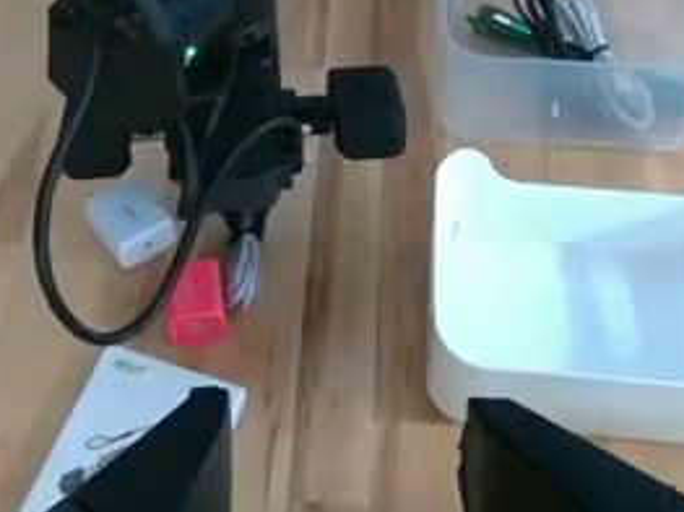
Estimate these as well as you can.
<question>For this photo, is the point at <646, 256> or the point at <667, 45> closer to the camera?</question>
<answer>Of the two, the point at <646, 256> and the point at <667, 45>, the one nearest the camera is the point at <646, 256>.</answer>
<question>The point at <191, 191>: less than 30 cm from camera? Reply YES or NO.</question>
<answer>NO</answer>
<question>How far away from the viewer does the point at <313, 435> sit, in centimeters?</question>
<answer>The point at <313, 435> sits 45.8 cm from the camera.</answer>
<question>I need to know: is the point at <222, 71> nearer the camera than the point at <167, 370> is? Reply YES or NO.</question>
<answer>YES</answer>
<question>Could you estimate how far the point at <217, 422> is from the camera, in centimeters?</question>
<answer>The distance from the camera to the point at <217, 422> is 9.4 cm.</answer>
